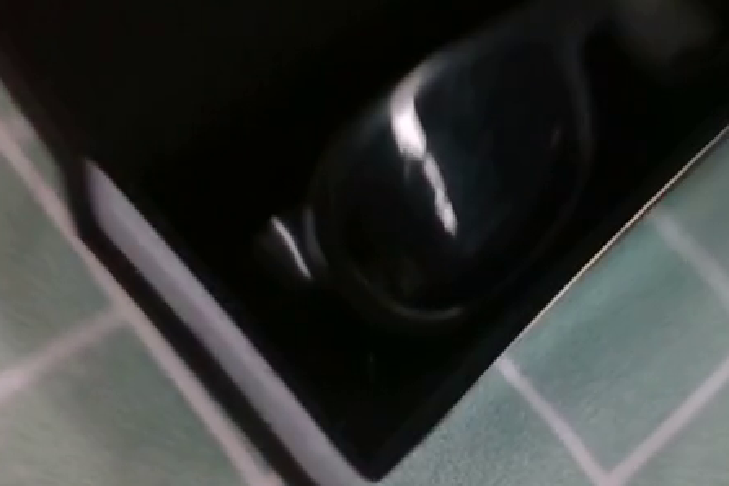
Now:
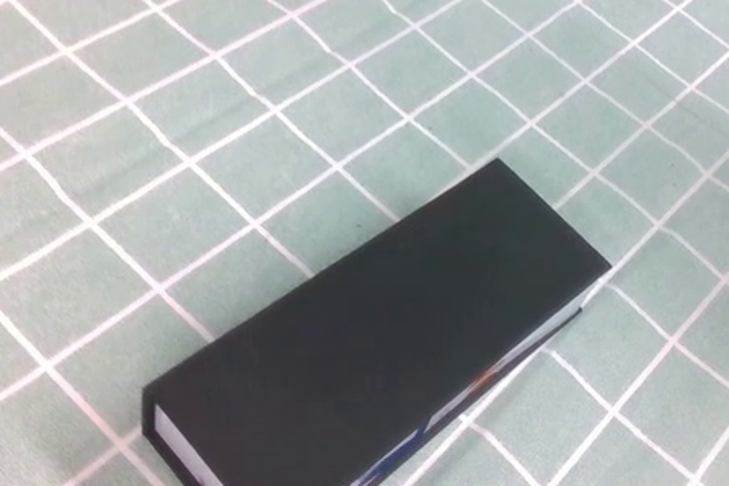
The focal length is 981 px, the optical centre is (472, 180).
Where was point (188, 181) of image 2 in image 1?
out of view
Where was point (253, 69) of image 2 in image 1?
out of view
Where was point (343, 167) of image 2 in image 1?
out of view
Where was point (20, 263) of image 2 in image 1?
out of view
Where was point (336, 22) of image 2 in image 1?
out of view
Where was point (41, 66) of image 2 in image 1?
out of view
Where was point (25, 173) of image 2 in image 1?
out of view
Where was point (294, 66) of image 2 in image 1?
out of view
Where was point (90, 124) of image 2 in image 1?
out of view
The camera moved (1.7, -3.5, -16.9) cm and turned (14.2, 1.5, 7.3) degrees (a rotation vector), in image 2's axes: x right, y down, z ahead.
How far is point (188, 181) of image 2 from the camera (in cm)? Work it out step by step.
Same point in image 1: out of view, so can't triangulate
Depth by eye: about 39.6 cm
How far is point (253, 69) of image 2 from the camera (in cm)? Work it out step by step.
Same point in image 1: out of view, so can't triangulate
Depth by eye: about 44.2 cm
